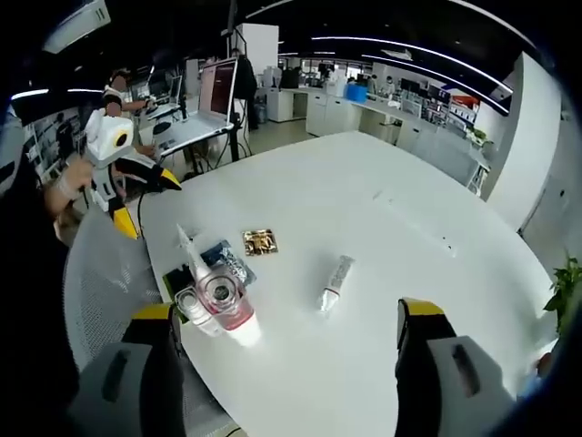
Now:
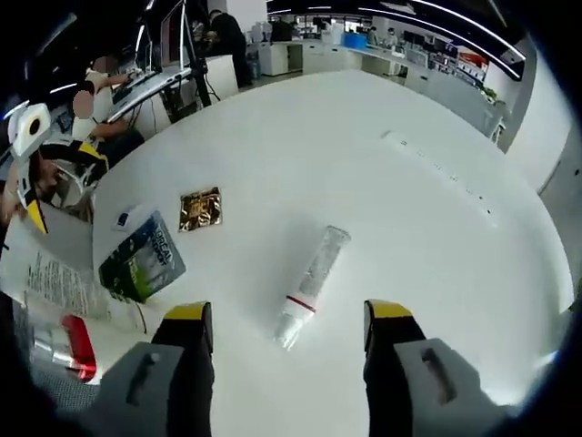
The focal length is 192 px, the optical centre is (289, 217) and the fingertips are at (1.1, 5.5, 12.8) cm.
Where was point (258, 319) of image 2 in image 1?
[305, 305]
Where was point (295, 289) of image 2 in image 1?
[328, 285]
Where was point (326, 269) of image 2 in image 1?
[343, 275]
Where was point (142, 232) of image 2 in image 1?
[214, 253]
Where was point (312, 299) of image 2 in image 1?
[338, 289]
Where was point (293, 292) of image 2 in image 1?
[328, 286]
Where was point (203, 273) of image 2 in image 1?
[268, 281]
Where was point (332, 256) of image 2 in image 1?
[346, 269]
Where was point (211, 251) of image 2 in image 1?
[272, 268]
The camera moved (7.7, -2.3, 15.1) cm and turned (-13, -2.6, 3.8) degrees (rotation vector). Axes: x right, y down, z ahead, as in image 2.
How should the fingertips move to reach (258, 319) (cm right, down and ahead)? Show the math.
In image 1: (305, 305)
Lens distortion: large, but it has little effect on this depth
With the camera's turn undone = (305, 305) rotated by (13, 2.6, -3.8) degrees = (316, 255)
Disparity in y = 255 - 319 = -64 px
Pixels from centre = 255 - 217 = 38 px
Depth = (focal length * move down - pixels from centre * move ahead) / disparity = (192 * (-2.3) - 38 * 15.1) / (-64) = (-441.6 - 573.8) / (-64) = -1015.4 / (-64) = 15.9 cm
Right of the camera: about -2.9 cm
Down from the camera: about 9.4 cm
From the fingertips = (right, down, depth) - fingertips = (-2.9, 9.4, 15.9) - (1.1, 5.5, 12.8) = (-4.0, 3.9, 3.1) cm
Between the fingers? no
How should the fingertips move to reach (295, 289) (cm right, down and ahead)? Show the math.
In image 1: (328, 285)
Lens distortion: small
With the camera's turn undone = (328, 285) rotated by (13, 2.6, -3.8) degrees = (338, 237)
Disparity in y = 237 - 289 = -52 px
Pixels from centre = 237 - 217 = 20 px
Depth = (focal length * move down - pixels from centre * move ahead) / disparity = (192 * (-2.3) - 20 * 15.1) / (-52) = (-441.6 - 302) / (-52) = -743.6 / (-52) = 14.3 cm
Right of the camera: about 0.4 cm
Down from the camera: about 5.7 cm
From the fingertips = (right, down, depth) - fingertips = (0.4, 5.7, 14.3) - (1.1, 5.5, 12.8) = (-0.7, 0.2, 1.5) cm
Between the fingers? no
